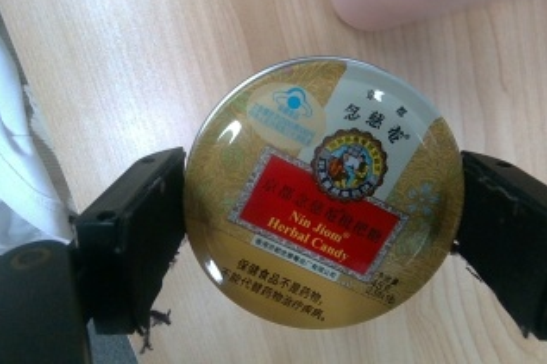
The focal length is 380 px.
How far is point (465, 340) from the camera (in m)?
0.25
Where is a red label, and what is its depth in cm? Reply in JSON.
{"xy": [340, 230], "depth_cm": 8.7}
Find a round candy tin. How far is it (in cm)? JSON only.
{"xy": [325, 180], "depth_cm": 8.4}
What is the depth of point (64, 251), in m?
0.07
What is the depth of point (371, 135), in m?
0.08
